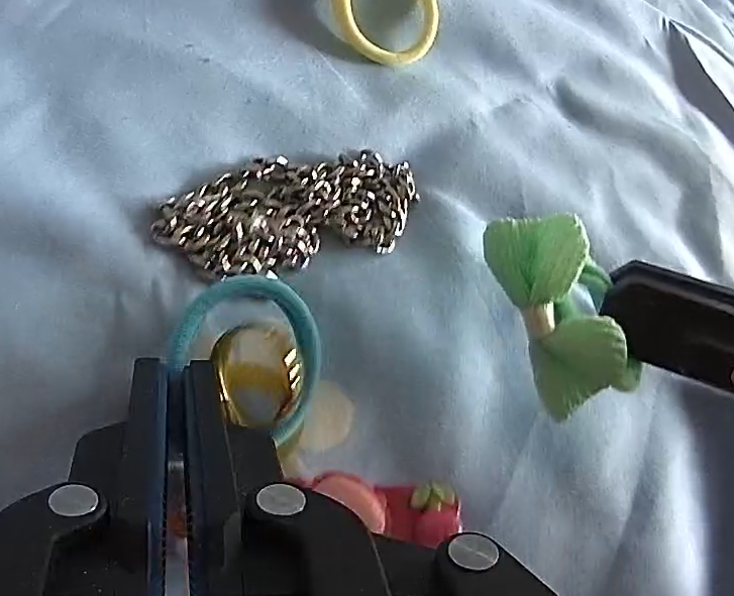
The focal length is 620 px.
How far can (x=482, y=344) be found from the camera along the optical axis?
0.16 m

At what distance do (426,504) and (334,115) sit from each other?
0.348 ft

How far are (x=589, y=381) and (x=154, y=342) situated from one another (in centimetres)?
9.7

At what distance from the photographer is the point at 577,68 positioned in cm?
22.6

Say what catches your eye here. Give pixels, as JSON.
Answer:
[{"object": "silver chain", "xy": [291, 214]}, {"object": "yellow hair tie", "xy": [387, 4]}, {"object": "teal hair tie", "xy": [301, 325]}]

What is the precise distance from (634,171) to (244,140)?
0.478 feet

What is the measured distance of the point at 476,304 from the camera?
0.16m

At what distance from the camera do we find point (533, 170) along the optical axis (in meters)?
0.19

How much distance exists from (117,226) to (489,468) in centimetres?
10.6

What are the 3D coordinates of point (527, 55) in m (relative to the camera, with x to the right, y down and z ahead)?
(0.063, -0.084, 0.212)

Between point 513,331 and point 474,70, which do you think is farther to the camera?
point 474,70

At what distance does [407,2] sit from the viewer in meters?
0.18

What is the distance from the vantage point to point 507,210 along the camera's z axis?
0.595ft

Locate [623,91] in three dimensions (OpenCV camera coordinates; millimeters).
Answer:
(111, -78, 233)

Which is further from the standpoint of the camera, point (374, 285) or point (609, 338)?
point (374, 285)

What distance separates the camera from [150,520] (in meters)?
0.07

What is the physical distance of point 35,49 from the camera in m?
0.14

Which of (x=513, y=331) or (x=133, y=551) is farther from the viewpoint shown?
(x=513, y=331)
